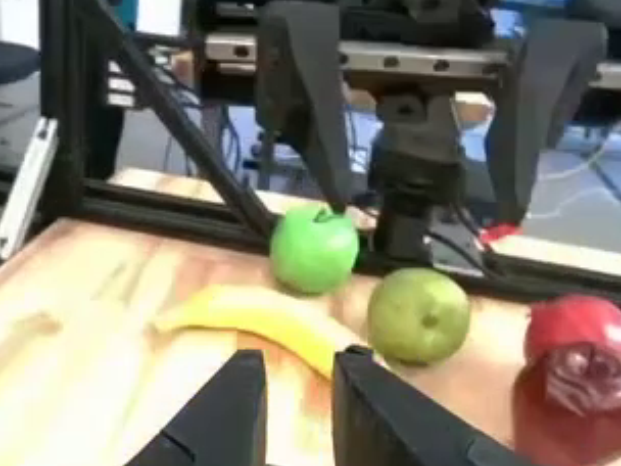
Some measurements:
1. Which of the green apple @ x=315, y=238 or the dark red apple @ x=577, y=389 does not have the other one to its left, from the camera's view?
The green apple.
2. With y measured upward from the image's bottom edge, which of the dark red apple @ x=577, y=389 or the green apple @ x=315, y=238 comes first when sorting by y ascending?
The dark red apple.
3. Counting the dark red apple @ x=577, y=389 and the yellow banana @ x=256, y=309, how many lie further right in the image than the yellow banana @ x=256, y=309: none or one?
One.
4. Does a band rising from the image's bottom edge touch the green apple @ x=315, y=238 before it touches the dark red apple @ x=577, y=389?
No.
